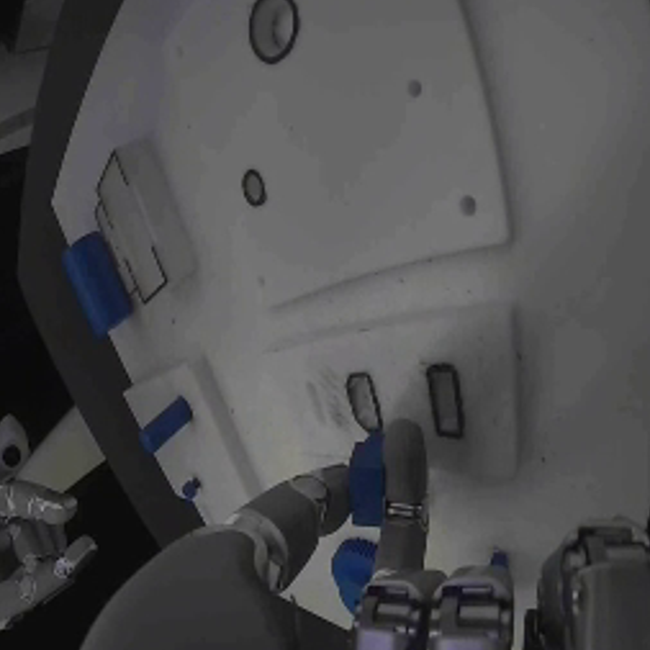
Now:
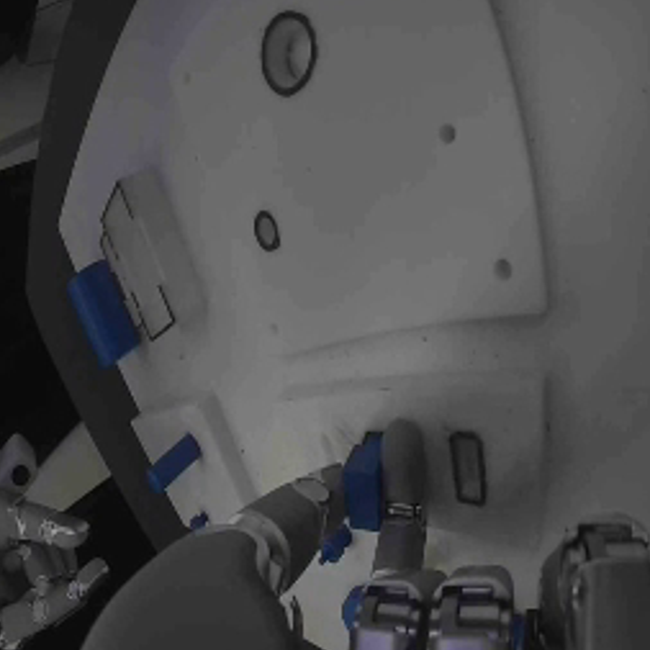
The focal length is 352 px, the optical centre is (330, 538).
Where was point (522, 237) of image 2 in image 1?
[485, 177]
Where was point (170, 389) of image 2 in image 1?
[162, 355]
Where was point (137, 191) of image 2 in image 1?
[131, 158]
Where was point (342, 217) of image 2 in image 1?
[323, 170]
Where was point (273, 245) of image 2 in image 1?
[260, 201]
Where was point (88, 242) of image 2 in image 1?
[82, 214]
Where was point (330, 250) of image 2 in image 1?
[312, 202]
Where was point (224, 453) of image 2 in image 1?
[215, 414]
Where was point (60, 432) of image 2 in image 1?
[53, 419]
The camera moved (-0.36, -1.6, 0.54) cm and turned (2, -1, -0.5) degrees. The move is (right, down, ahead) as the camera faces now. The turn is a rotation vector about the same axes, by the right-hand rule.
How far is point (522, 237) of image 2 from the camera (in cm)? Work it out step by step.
Same point in image 1: (485, 177)
Lens distortion: too large to triangulate
Depth by eye ~ 6.7 cm
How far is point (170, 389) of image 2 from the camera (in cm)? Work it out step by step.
Same point in image 1: (162, 355)
Lens distortion: too large to triangulate
Depth by eye ~ 24.2 cm
